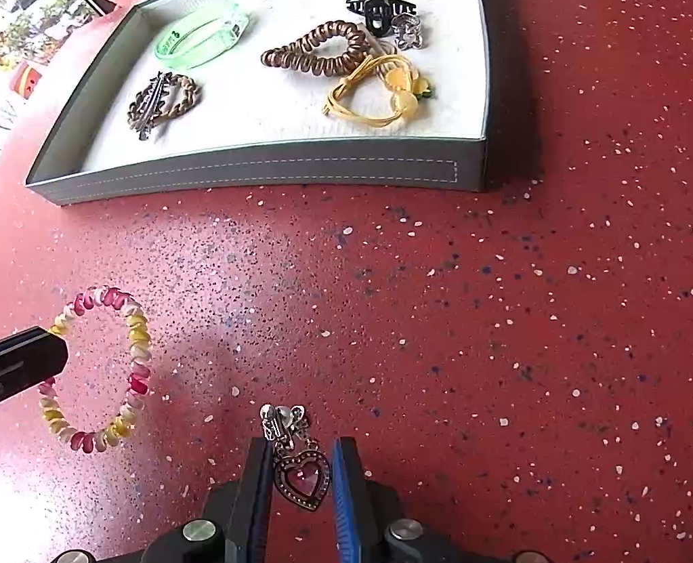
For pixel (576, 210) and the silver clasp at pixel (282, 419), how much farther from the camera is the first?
around 4.4 cm
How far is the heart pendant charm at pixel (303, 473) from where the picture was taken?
around 11.4 cm
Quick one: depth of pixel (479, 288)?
around 16.2 cm
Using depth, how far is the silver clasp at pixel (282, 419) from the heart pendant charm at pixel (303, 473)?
around 1.8 cm
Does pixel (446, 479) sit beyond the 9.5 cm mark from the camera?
yes
